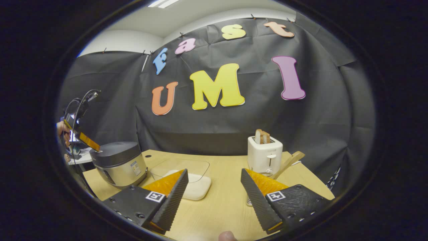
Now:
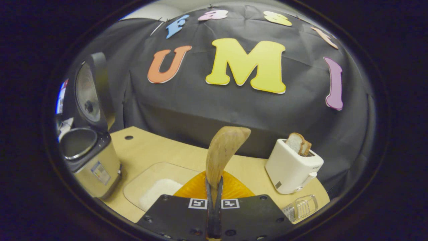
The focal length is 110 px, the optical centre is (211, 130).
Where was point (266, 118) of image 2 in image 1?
[238, 125]
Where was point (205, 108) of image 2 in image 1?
[196, 127]
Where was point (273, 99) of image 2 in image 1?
[237, 110]
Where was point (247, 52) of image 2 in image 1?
[213, 79]
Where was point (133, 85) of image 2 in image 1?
[142, 117]
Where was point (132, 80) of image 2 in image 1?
[139, 113]
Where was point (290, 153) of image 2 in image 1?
[251, 144]
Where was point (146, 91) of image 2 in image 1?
[154, 122]
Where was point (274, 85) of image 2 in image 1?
[236, 99]
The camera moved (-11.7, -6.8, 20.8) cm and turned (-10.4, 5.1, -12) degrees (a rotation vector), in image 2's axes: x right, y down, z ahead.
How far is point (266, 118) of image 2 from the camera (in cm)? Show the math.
Same point in image 1: (238, 125)
Lens distortion: too large to triangulate
Depth ≈ 42.1 cm
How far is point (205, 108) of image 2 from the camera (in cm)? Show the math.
Same point in image 1: (196, 127)
Lens distortion: small
Corrected for the turn = (196, 127) rotated by (10.4, -5.1, 12) degrees = (189, 102)
Parallax in x = 189 − 205 = -16 px
Pixels from centre = 189 − 211 = -22 px
Depth = (focal length × move right − pixels from centre × move ahead) / parallax = (110 × (-11.7) − (-22) × 20.8) / (-16) = (-1287 − (-457.6)) / (-16) = -829.4 / (-16) = 51.8 cm
